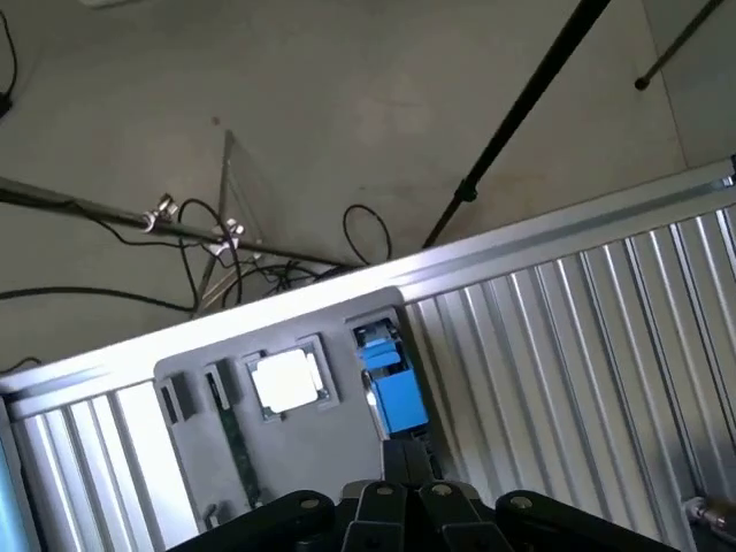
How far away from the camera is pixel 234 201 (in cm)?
120.2

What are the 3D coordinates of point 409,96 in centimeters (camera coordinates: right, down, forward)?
(11.5, -49.8, 121.1)

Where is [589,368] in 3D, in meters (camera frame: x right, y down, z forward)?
(0.182, 0.071, 0.368)

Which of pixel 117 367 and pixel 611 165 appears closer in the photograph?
pixel 117 367

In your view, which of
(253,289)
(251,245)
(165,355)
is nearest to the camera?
(165,355)

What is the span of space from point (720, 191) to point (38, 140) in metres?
1.49

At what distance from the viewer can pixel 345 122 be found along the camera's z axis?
3.965 feet

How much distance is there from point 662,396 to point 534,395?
10.6cm

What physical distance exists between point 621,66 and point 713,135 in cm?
29.6

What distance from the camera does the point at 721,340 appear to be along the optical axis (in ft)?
1.21

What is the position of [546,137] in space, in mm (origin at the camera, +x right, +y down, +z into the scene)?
(484, -387, 1211)

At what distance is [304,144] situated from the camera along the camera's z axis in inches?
47.51

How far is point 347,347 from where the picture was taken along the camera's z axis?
36.1cm

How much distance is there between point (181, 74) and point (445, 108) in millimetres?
718

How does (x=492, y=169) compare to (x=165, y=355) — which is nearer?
(x=165, y=355)

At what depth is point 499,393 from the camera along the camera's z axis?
1.208ft

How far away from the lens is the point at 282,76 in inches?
47.63

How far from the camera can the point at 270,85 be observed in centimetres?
120.9

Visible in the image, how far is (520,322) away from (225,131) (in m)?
1.07

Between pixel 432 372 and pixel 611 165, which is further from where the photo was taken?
pixel 611 165

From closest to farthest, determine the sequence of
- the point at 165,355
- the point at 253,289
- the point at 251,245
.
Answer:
the point at 165,355, the point at 251,245, the point at 253,289

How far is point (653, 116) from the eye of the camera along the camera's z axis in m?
1.21

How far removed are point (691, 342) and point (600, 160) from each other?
38.99 inches
